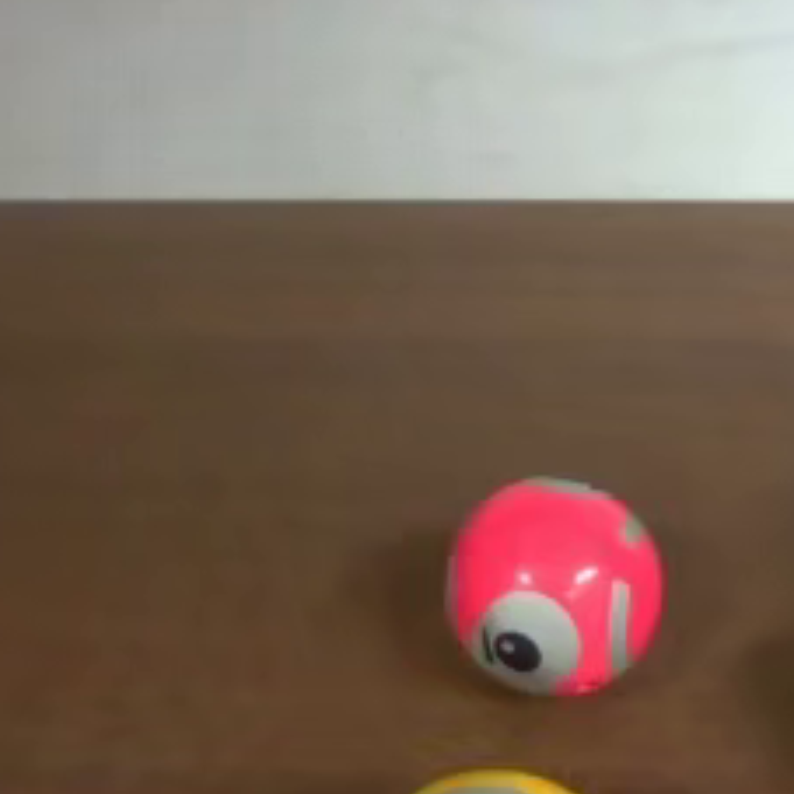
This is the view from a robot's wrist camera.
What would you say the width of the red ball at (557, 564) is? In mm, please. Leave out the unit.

55

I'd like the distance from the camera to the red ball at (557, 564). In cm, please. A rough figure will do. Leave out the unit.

29

